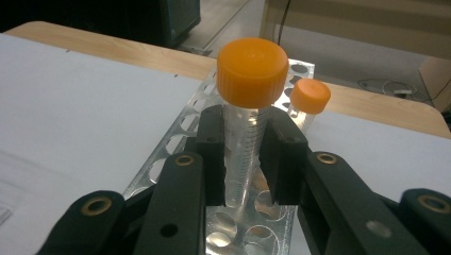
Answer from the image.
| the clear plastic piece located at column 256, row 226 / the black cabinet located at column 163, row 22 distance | 152 cm. |
